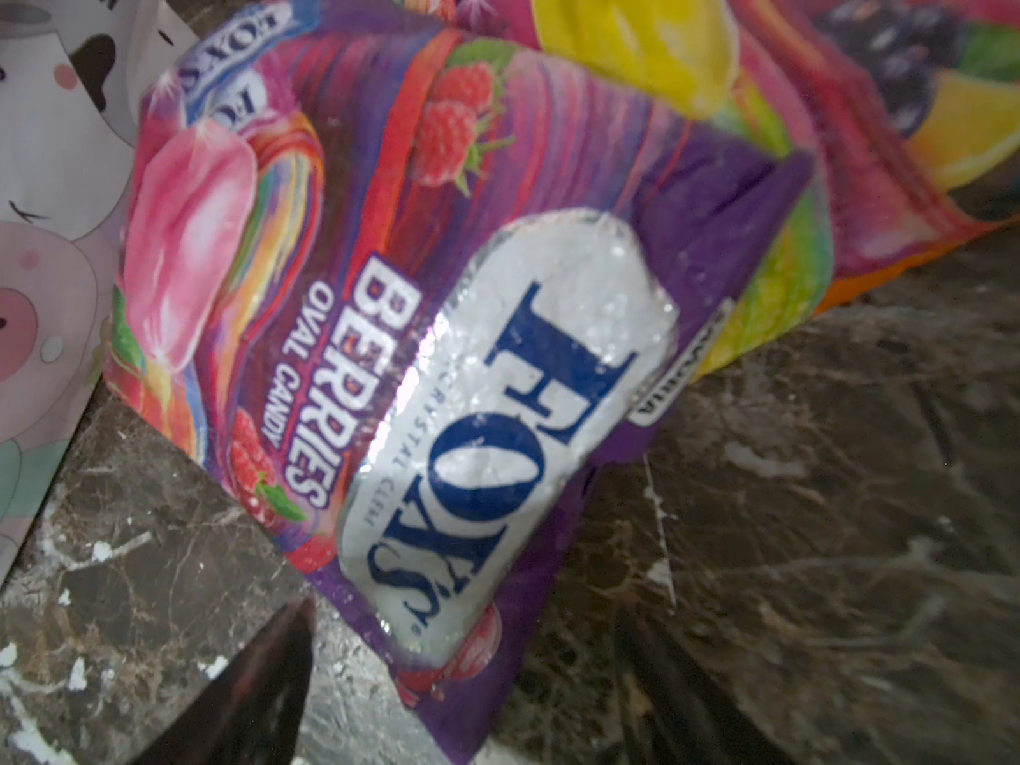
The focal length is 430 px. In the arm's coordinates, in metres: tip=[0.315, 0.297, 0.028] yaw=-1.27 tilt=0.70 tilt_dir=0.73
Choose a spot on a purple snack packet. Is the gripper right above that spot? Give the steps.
Purple snack packet: at (468, 240)
Spot straight below the gripper: (456, 623)
Gap right in the image: about 0.015 m
Gap up in the image: about 0.065 m
Image right, in the arm's axes = (cos(yaw), sin(yaw)) = (cos(-1.27), sin(-1.27)) = (0.296, -0.955)
Image up, in the arm's axes = (-sin(yaw), cos(yaw)) = (0.955, 0.296)
Move = gap right * image right + gap up * image up = 0.015 * (0.296, -0.955) + 0.065 * (0.955, 0.296) = (0.067, 0.005) m
New position = tip + move = (0.315, 0.297) + (0.067, 0.005) = (0.382, 0.302) m
Length of the move = sqrt(0.067^2 + 0.005^2) = 0.067 m
Lined up (within 0.02 m)? 0.067 >= 0.02, so no
